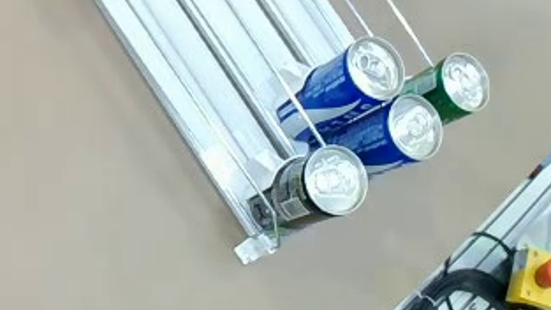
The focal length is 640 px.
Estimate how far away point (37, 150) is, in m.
0.513
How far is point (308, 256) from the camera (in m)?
0.581
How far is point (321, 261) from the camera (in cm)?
58.4
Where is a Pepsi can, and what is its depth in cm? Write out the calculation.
Pixel: (354, 83)
Endpoints: (324, 66), (357, 116)
Size in the image = sqrt((357 - 324)**2 + (116 - 66)**2) = 60 px
Real size ~ 4.7 cm
Depth = focal length * real size / size in the image = 640 * 4.7 / 60 = 50.1 cm
